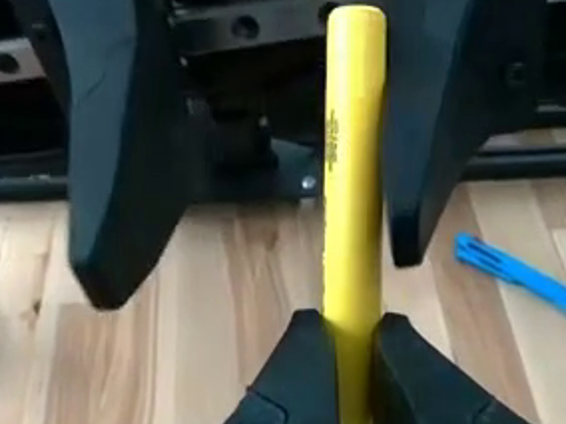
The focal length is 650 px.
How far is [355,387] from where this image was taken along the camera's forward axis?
98 millimetres

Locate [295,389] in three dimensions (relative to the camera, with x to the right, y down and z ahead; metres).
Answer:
(0.002, 0.021, 0.076)

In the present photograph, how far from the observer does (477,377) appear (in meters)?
0.40

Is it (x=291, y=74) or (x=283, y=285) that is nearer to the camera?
(x=291, y=74)

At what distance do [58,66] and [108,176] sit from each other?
57mm

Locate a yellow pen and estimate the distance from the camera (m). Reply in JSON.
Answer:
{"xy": [355, 174], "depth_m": 0.099}

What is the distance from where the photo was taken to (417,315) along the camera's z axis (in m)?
0.42

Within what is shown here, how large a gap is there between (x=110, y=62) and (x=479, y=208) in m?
0.41

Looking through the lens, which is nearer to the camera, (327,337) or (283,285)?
(327,337)

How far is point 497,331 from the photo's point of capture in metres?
0.42

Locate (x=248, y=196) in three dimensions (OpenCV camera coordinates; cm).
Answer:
(-2.5, -1.1, 47.2)

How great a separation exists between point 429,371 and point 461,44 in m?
0.05

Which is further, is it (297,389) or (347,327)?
(347,327)

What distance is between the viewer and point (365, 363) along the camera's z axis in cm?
9.9

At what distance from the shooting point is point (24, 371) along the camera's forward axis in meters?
0.40

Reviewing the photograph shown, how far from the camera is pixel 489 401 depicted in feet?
0.24

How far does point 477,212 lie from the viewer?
0.48 m
